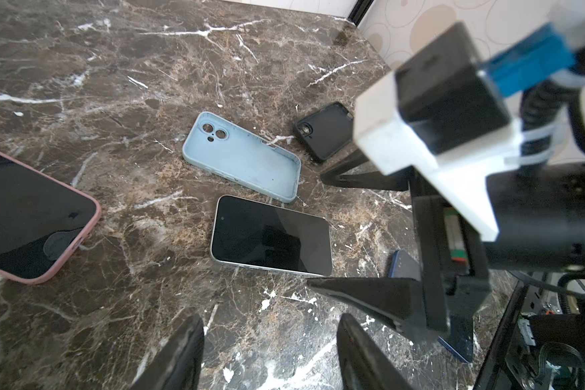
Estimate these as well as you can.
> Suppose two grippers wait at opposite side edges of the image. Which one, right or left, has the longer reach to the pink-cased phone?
Right
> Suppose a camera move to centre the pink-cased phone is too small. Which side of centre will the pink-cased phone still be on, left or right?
Left
